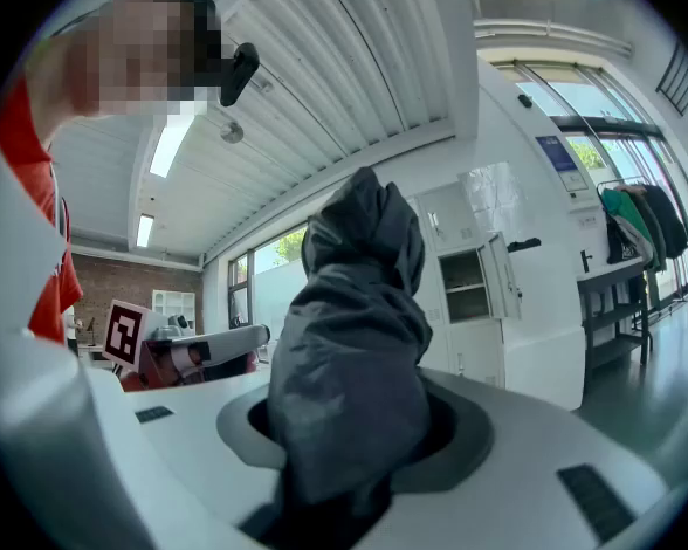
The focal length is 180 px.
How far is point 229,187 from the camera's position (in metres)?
2.146

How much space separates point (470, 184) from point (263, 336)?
1467 mm

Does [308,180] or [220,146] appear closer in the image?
[220,146]

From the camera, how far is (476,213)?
964 millimetres

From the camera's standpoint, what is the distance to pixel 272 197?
2.484 metres

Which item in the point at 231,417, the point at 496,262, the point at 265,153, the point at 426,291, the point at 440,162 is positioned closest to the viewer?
the point at 231,417

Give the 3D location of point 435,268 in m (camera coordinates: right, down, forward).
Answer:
(0.559, -0.039, 0.990)

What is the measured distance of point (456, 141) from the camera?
1.398 meters

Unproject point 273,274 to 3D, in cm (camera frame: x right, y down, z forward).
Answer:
(-120.0, -1.0, 289.6)

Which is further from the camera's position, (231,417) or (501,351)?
(501,351)

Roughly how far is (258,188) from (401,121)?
2054 millimetres

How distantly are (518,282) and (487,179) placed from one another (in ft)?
2.468

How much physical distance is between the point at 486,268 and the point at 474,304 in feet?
1.590

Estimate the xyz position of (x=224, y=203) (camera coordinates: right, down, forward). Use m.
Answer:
(-1.909, -1.129, 2.410)

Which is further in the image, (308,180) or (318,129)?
(308,180)

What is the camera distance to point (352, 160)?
1879mm

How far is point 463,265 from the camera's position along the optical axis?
122.1 cm

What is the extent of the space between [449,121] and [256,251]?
3.656 metres

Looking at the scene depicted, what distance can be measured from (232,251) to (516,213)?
4.204 meters

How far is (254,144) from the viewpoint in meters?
1.600

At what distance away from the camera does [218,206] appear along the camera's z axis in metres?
2.448

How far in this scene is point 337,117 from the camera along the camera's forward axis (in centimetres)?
142.2

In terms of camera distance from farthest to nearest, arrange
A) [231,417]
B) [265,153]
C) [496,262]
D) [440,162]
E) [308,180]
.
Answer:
[308,180]
[265,153]
[440,162]
[496,262]
[231,417]
